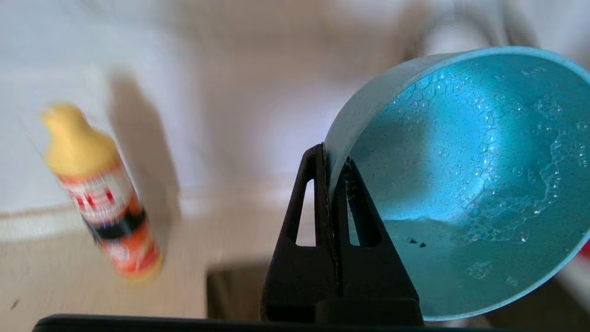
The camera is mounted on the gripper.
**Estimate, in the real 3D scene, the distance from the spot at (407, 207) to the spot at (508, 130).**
6.2 cm

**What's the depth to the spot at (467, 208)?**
16.3 cm

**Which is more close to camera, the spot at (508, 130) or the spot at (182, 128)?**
the spot at (508, 130)

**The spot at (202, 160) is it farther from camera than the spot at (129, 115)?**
yes

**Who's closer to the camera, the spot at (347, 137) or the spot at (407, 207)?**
the spot at (347, 137)

